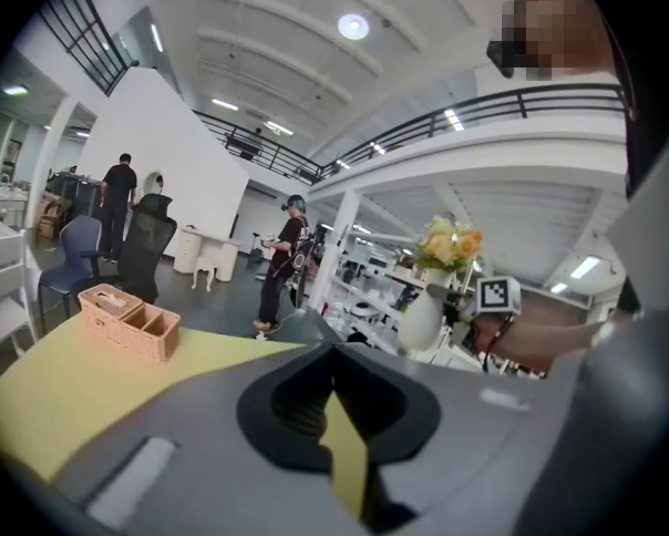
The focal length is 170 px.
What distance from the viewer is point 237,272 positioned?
11.297 feet

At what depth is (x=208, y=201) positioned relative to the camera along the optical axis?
8.030 ft

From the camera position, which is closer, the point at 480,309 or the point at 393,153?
the point at 480,309

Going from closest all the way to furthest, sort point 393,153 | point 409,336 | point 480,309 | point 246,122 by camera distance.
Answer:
point 480,309 → point 409,336 → point 393,153 → point 246,122

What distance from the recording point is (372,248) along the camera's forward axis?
92.31 inches

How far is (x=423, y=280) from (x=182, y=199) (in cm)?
388.3

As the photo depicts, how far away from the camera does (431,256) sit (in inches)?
14.61

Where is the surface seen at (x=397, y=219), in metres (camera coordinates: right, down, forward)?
(1.697, -1.291, 4.248)

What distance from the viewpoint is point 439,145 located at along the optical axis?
4.630 feet

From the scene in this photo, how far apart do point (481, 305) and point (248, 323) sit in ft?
7.164

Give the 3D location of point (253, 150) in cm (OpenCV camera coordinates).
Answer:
(-231.3, -337.3, 381.7)

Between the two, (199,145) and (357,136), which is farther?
(357,136)

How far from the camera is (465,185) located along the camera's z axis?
6.046ft

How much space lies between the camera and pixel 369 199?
3.609 m

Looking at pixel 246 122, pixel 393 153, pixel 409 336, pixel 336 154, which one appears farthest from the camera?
pixel 336 154

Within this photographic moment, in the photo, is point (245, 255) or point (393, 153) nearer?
point (393, 153)

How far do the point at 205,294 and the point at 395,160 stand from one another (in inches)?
130.21

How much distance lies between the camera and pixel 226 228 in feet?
9.170

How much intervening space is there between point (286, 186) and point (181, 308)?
4.086m

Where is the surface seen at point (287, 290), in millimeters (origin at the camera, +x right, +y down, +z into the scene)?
(-1020, 499, 3516)

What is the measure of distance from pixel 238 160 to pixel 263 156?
31.63 inches

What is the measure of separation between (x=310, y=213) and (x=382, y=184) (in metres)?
4.104

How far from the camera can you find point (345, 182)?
313.1cm
